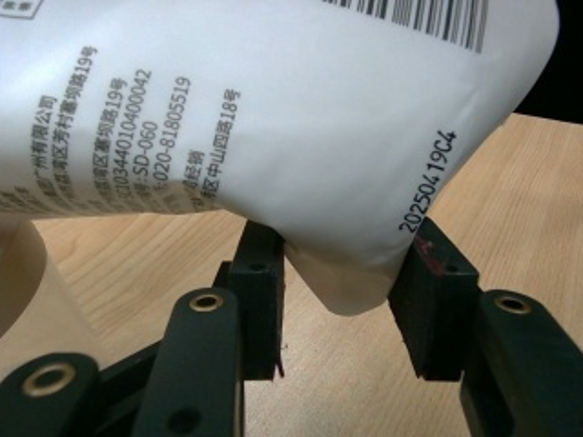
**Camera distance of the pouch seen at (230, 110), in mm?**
59 mm

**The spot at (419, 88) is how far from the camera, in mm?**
62 mm

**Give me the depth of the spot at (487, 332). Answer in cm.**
6.2 cm

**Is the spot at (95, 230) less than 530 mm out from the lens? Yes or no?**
Yes

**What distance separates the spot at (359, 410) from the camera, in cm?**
15.1 cm

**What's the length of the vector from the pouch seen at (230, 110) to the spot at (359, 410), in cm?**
13.4 cm

